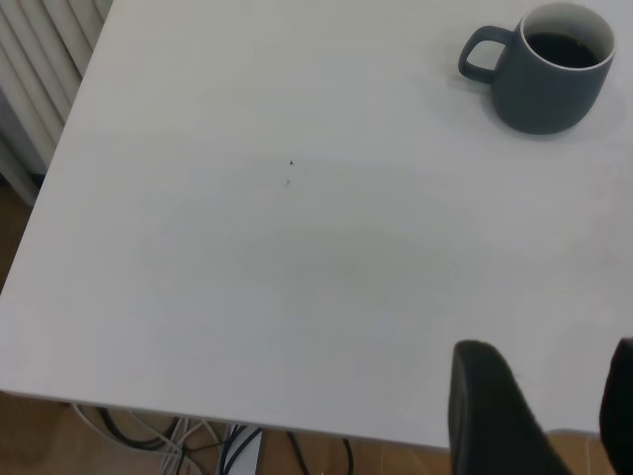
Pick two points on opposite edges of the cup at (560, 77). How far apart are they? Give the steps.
Real span ≈ 9.8 cm
Endpoints: (516, 28), (589, 109)
Span in the image = sqrt((589 - 516)^2 + (109 - 28)^2) = 109 px
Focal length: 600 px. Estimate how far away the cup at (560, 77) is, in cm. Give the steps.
Distance from the camera = focal length * real span / span in the image = 600 * 9.8 / 109 = 53.9 cm
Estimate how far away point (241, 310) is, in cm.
48.5
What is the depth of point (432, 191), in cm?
53.4
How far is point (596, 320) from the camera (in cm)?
48.1
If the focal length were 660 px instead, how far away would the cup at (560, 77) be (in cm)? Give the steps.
Distance from the camera = focal length * real span / span in the image = 660 * 9.8 / 109 = 59.3 cm
